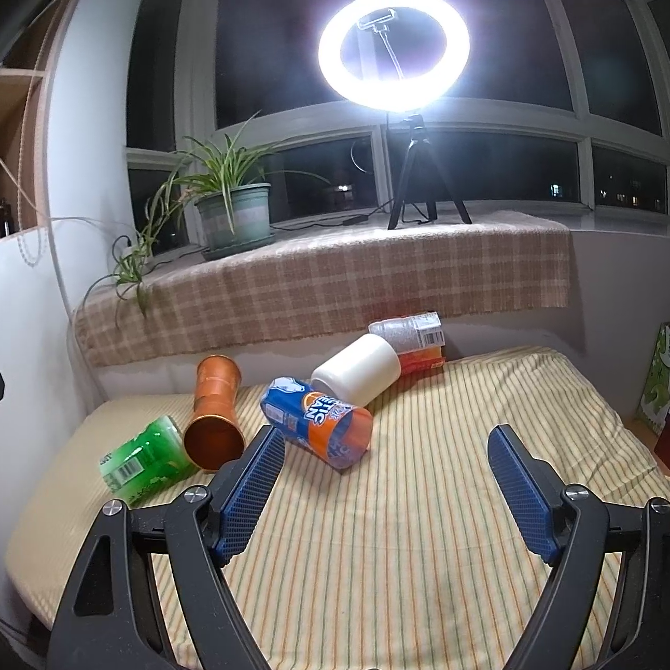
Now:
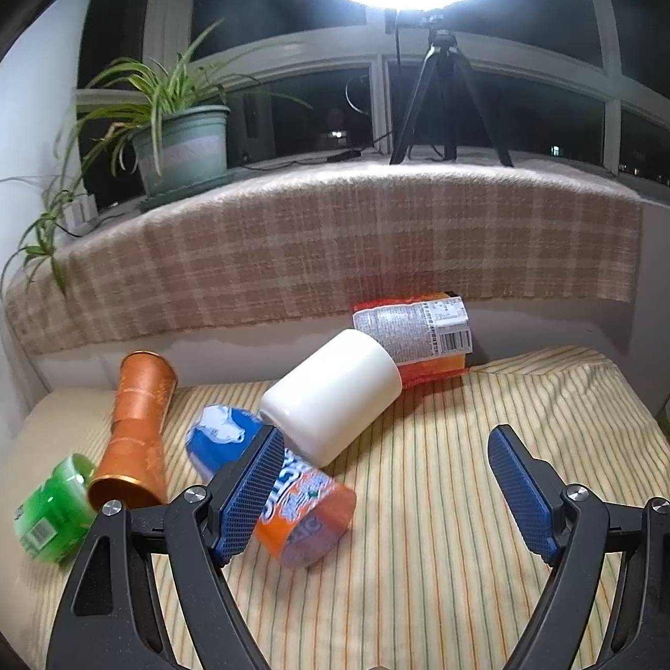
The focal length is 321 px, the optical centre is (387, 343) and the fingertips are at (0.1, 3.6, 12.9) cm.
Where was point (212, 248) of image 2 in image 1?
[274, 285]
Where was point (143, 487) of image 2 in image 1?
[231, 424]
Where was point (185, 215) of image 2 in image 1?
[255, 263]
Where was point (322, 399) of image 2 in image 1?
[351, 370]
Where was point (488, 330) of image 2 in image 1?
[461, 335]
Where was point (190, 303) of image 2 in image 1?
[255, 323]
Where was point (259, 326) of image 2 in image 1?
[304, 340]
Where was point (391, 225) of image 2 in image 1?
[390, 269]
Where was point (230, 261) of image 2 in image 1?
[286, 294]
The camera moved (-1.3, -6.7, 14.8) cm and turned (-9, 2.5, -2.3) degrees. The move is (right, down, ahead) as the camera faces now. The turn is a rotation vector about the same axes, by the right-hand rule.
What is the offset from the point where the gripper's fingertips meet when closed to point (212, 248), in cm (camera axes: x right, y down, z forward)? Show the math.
Match in image 1: (274, 285)
Lens distortion: too large to triangulate
Estimated depth ≈ 25.2 cm
Right of the camera ≈ -16.0 cm
Down from the camera ≈ -8.7 cm
Offset = (right, down, depth) - fingertips = (-16.0, -8.7, 25.2) - (0.1, 3.6, 12.9) = (-16.1, -12.3, 12.3) cm
Between the fingers? no
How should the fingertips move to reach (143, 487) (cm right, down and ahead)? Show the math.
Match in image 1: (231, 424)
Lens distortion: too large to triangulate
Estimated depth ≈ 15.3 cm
Right of the camera ≈ -16.6 cm
Down from the camera ≈ 9.8 cm
Offset = (right, down, depth) - fingertips = (-16.6, 9.8, 15.3) - (0.1, 3.6, 12.9) = (-16.7, 6.2, 2.4) cm
Between the fingers? no
